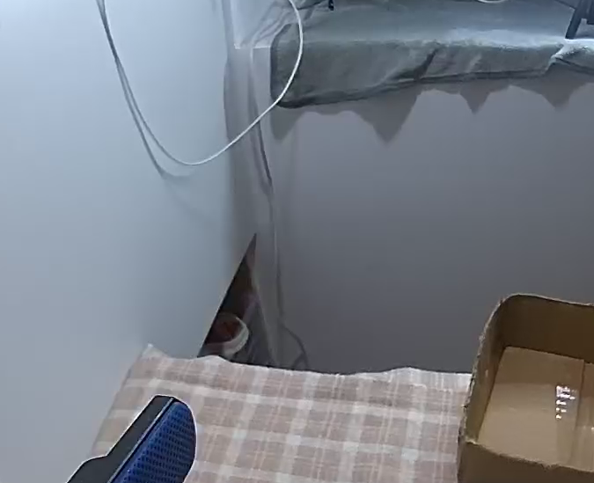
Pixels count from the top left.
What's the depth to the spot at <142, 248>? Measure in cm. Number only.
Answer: 56.8
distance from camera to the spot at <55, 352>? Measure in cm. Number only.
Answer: 41.9
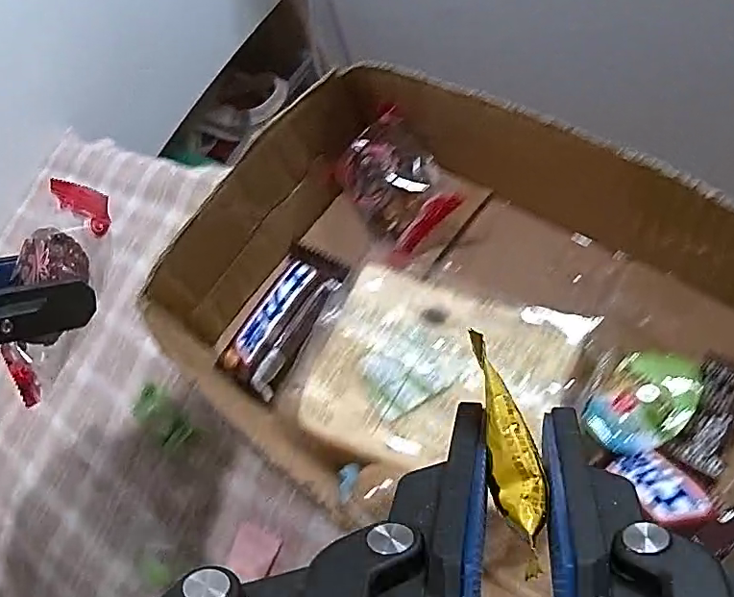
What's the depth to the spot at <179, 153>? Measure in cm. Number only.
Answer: 78.9
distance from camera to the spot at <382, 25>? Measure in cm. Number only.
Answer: 76.0
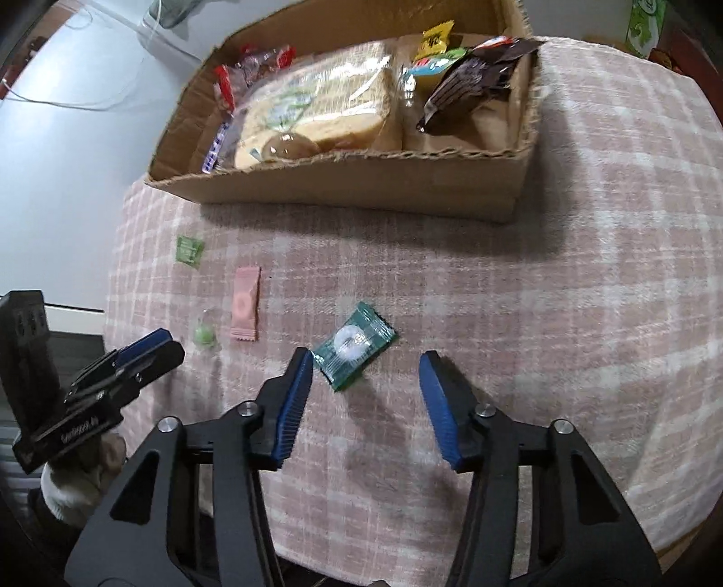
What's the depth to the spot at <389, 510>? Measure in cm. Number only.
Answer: 12.0
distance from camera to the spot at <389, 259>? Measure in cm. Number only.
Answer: 14.3
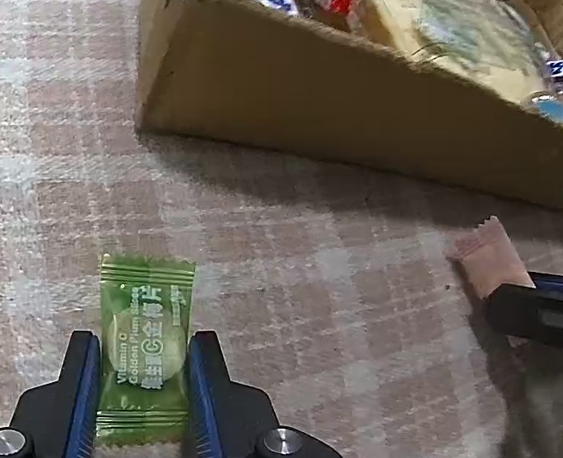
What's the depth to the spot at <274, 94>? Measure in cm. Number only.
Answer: 13.9
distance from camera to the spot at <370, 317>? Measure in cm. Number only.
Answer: 16.7
